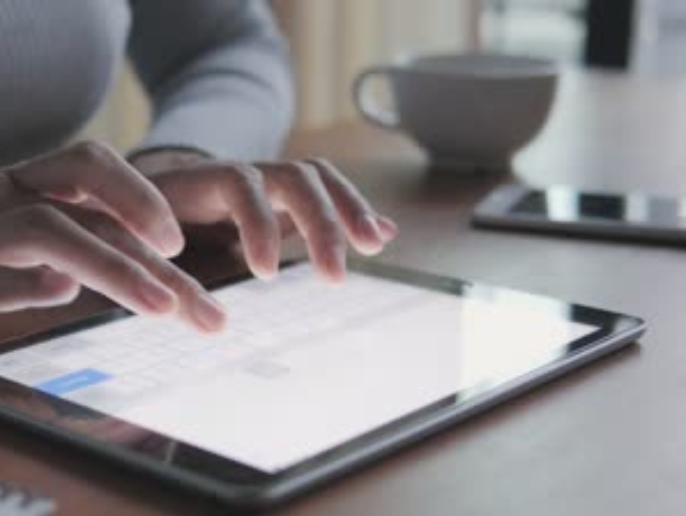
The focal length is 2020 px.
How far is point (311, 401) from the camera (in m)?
0.836
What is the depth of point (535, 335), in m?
0.921
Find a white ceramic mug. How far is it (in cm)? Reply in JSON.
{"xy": [463, 104], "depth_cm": 128.1}
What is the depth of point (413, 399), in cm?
84.1
